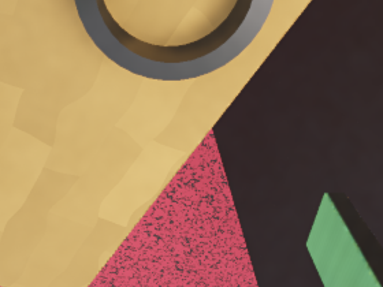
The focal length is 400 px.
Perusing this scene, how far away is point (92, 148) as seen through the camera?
26.1 cm

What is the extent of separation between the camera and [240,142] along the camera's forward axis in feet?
2.526

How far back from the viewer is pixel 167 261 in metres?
1.581

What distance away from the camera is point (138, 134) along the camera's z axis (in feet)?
0.850

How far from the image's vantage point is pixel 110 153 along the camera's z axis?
0.265 m

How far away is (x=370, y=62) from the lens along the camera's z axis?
56.8 centimetres

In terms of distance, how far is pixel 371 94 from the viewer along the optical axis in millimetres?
541

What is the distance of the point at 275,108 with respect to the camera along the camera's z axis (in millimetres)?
716
